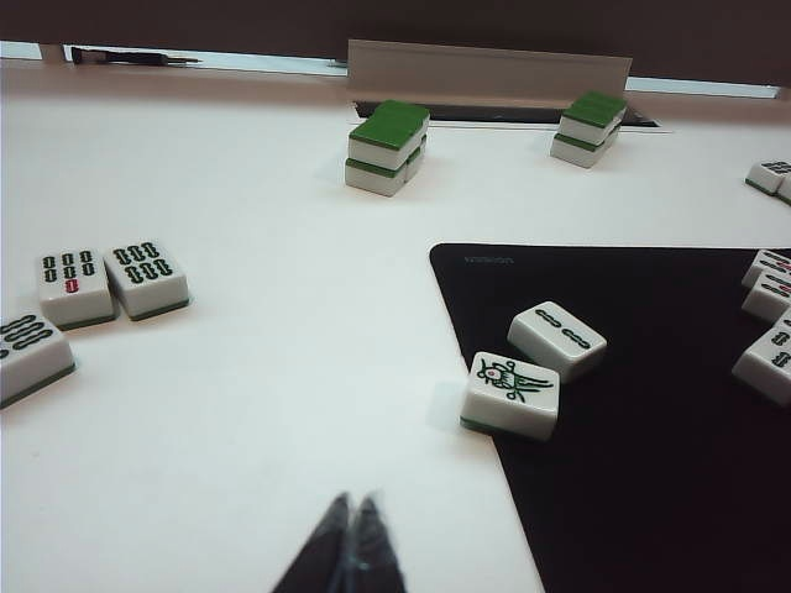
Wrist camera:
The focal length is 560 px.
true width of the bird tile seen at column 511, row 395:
4.3cm
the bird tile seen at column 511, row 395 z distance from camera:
26.3cm
